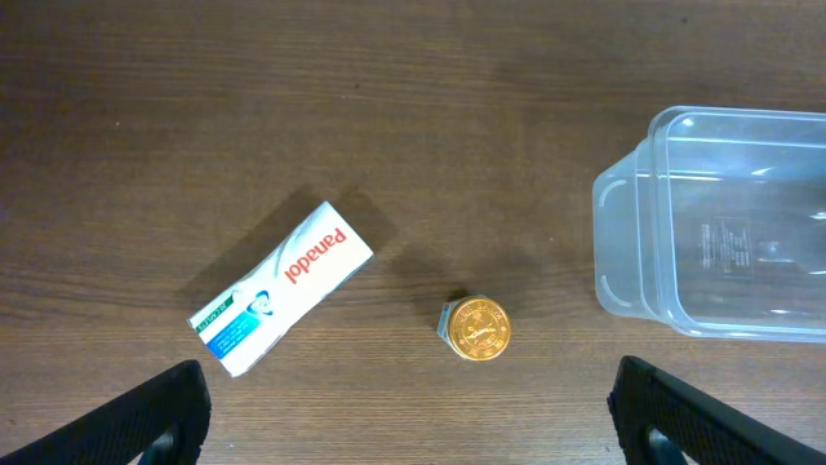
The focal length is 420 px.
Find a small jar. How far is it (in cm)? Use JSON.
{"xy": [474, 323], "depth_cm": 26.2}
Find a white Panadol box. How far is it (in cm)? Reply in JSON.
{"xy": [245, 320], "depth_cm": 27.1}
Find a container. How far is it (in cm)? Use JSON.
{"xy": [710, 200], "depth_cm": 34.1}
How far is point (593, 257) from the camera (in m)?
0.33
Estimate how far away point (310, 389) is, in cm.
29.8
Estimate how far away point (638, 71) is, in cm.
36.0
